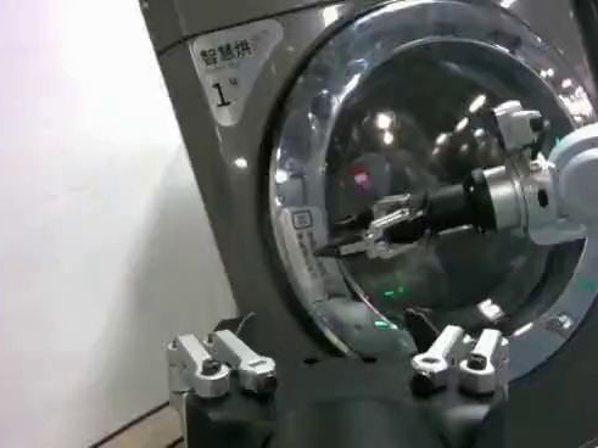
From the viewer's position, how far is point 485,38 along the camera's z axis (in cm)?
56.3

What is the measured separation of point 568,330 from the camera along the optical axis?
0.53 metres

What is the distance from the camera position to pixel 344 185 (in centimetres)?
57.2

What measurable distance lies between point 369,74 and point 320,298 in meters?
0.31

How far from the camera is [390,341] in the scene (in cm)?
50.7

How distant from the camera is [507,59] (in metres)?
0.57

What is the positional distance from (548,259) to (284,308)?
38.2cm

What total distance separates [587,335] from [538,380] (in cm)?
11.5

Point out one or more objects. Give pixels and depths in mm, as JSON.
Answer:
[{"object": "dryer door", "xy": [450, 158], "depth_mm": 595}]

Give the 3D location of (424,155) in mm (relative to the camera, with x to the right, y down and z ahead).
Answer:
(189, -103, 597)

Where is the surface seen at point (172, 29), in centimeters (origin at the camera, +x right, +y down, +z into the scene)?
(-16.4, -25.3, 53.2)

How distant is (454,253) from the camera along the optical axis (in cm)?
56.9

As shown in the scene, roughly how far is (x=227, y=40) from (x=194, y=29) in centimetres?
4.4

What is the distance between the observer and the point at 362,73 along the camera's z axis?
1.791ft

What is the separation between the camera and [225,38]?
52.6 cm
